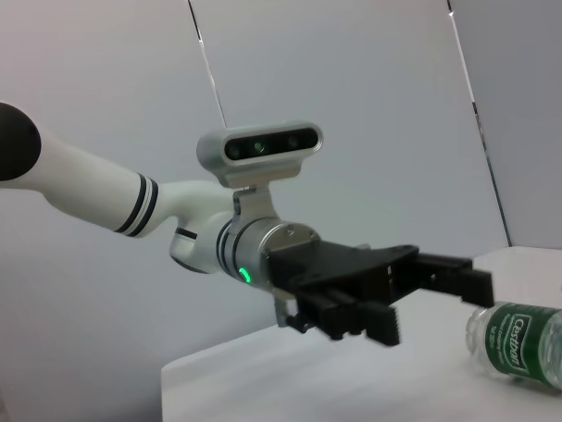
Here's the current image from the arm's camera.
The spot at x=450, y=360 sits 21.7 in from the camera.
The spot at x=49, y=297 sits 32.5 in from the camera.
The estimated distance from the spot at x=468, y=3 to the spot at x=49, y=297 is 30.4 in.
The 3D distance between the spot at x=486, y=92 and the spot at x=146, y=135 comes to 21.1 in.
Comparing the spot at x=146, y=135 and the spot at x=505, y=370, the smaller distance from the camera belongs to the spot at x=505, y=370.
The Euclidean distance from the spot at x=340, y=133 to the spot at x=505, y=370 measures 20.5 in.
